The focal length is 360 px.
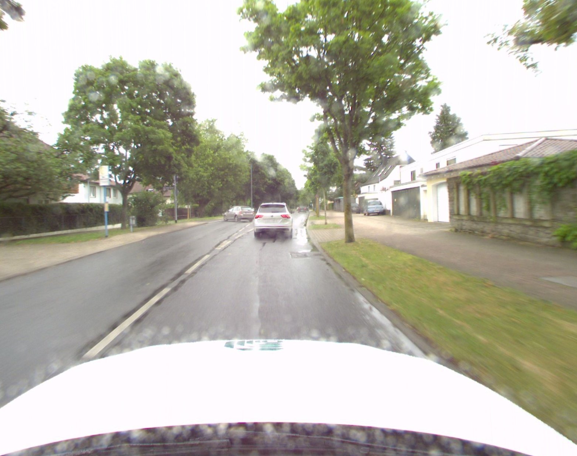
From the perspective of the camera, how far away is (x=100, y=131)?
63.2 ft

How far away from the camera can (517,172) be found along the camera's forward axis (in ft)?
34.8

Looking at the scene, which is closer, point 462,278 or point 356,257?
point 462,278

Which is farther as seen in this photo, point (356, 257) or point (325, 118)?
point (325, 118)

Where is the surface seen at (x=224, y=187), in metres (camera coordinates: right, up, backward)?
(-9.67, 5.84, -51.74)

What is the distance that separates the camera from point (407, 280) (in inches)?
268

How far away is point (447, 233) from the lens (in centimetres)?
1407

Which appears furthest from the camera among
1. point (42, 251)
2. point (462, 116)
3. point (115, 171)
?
point (462, 116)

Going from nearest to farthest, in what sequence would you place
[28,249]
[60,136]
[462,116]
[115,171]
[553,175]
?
[553,175], [28,249], [60,136], [115,171], [462,116]

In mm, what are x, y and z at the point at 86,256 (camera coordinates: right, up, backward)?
(-6109, -834, -10267)

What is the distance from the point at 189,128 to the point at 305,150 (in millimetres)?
17475

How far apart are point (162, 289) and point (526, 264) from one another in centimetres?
683

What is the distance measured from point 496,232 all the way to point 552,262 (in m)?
5.02

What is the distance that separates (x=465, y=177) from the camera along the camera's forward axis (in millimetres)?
13394

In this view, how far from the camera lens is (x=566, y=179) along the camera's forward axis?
912cm

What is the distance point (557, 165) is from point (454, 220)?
18.9 ft

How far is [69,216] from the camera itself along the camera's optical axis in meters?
22.9

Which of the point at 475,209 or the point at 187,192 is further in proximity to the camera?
the point at 187,192

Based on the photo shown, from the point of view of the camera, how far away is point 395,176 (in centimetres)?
6915

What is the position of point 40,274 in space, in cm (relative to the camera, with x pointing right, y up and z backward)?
(-551, -101, -746)

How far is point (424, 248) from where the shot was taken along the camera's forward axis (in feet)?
34.6

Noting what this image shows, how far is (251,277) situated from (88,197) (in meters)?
48.5

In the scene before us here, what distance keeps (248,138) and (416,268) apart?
50.3 m
